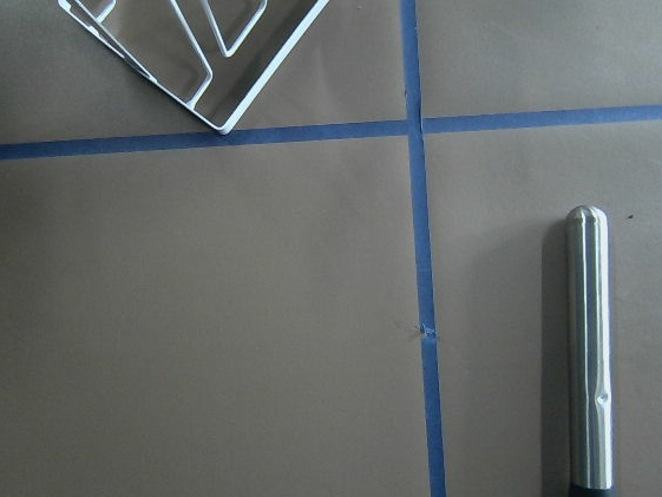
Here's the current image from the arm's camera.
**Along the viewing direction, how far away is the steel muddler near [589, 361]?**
0.343 m.

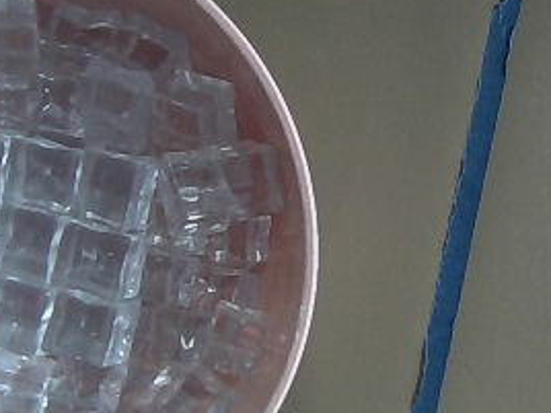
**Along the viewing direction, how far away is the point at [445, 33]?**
0.366 m.

